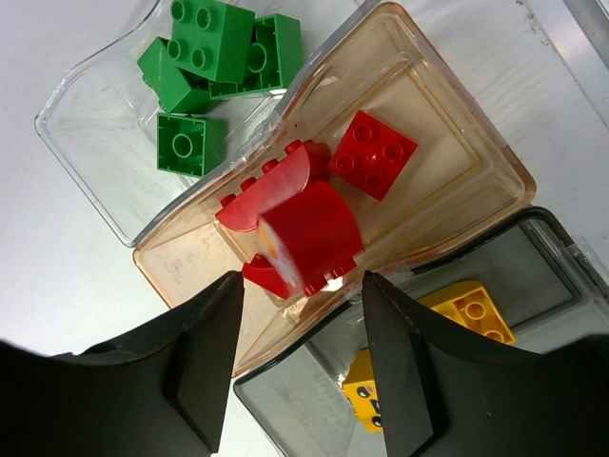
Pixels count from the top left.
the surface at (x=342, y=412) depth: 9.3 in.
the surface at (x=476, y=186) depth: 7.1 in.
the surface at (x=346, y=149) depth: 6.8 in.
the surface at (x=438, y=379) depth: 2.5 in.
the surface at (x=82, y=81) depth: 8.9 in.
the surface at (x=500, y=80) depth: 6.6 in.
